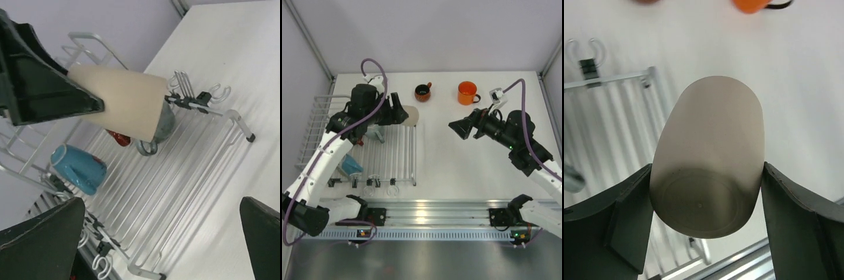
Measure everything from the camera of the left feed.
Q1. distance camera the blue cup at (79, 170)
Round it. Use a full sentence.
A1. The range from the camera to the blue cup at (79, 170) is 56 centimetres.

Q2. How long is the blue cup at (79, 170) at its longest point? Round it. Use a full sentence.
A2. The longest measurement of the blue cup at (79, 170) is around 12 centimetres.

